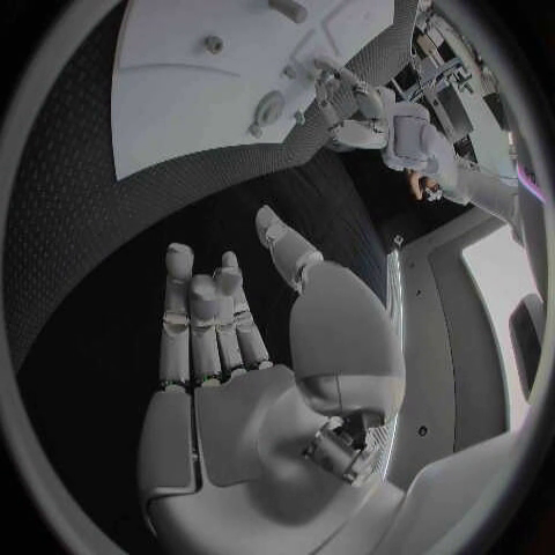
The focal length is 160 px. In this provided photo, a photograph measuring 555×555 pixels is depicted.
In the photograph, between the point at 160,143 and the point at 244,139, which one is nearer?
the point at 160,143

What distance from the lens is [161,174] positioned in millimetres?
171

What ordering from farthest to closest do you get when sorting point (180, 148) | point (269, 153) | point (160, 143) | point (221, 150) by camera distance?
1. point (269, 153)
2. point (221, 150)
3. point (180, 148)
4. point (160, 143)

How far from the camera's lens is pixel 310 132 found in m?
0.44

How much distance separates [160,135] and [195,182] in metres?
0.14

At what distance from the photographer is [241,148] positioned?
0.28m

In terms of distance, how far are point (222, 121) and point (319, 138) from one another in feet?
1.77

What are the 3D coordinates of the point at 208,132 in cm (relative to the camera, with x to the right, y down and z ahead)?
(-9.5, -17.0, 17.8)

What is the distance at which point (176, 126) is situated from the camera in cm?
12.9

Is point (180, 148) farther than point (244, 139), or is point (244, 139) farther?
point (244, 139)

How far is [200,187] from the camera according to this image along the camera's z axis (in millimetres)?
282

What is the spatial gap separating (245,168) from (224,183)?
0.219ft

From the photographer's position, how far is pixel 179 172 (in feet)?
0.66

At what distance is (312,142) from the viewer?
54.4 centimetres

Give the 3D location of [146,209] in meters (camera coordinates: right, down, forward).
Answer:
(-0.208, -0.088, 0.193)

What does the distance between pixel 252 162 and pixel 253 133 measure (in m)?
0.13

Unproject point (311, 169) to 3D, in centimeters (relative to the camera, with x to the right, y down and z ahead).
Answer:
(45.8, -103.9, 166.8)

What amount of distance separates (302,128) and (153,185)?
0.42 metres

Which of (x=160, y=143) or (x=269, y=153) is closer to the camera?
(x=160, y=143)

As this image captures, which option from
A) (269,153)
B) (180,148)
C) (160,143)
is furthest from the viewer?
(269,153)

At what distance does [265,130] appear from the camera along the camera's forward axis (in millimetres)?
273

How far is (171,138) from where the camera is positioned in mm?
137

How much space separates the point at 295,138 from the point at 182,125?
15.21 inches
